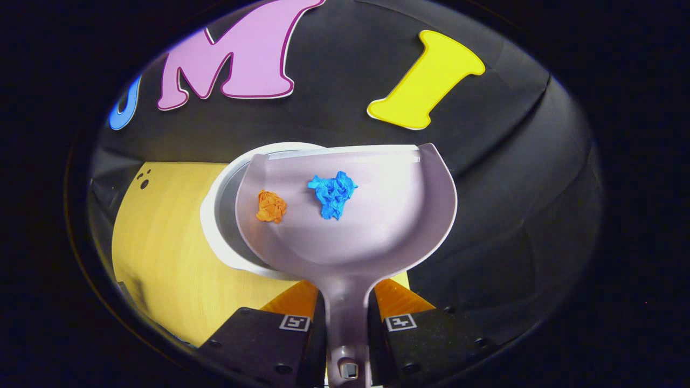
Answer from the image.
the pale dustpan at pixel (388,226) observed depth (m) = 0.153
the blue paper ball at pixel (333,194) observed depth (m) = 0.164
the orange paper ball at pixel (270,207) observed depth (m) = 0.162
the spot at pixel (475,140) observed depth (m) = 0.331
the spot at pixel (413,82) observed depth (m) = 0.212
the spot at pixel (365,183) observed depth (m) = 0.171
